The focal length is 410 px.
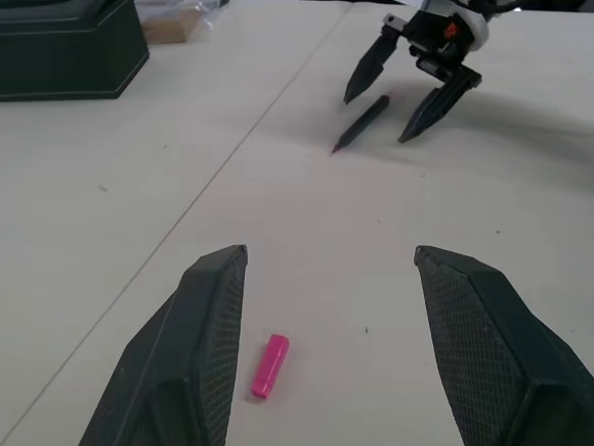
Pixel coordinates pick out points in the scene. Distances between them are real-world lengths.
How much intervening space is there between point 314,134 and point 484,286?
12.12 inches

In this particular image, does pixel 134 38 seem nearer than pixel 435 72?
No

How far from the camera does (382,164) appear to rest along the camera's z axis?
33.1 cm

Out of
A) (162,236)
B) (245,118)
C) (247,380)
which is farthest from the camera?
(245,118)

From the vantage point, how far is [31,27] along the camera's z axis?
418 mm

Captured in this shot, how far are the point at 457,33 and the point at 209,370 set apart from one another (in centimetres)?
35.1

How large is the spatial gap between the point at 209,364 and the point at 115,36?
491 mm

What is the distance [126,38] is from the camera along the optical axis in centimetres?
47.3

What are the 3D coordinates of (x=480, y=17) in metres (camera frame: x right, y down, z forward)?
(0.147, -0.164, 0.321)

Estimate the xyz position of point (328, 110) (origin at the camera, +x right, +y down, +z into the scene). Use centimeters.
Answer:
(3.1, -11.0, 39.5)

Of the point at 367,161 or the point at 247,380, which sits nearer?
the point at 247,380

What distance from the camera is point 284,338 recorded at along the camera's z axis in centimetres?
21.3

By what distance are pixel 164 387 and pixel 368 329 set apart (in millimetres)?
175

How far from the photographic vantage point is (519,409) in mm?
59

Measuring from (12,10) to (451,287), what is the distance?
556mm

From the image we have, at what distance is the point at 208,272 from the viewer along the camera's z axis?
0.256ft

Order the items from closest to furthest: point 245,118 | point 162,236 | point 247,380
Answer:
point 247,380, point 162,236, point 245,118

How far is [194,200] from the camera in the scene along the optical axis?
0.315 m

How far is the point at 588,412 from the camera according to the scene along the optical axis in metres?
0.056

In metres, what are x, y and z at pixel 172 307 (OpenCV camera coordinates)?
(-0.022, 0.015, 0.070)

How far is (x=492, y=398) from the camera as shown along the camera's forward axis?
6.6cm

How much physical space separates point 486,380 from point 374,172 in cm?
26.7

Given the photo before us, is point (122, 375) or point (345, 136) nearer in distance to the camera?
point (122, 375)
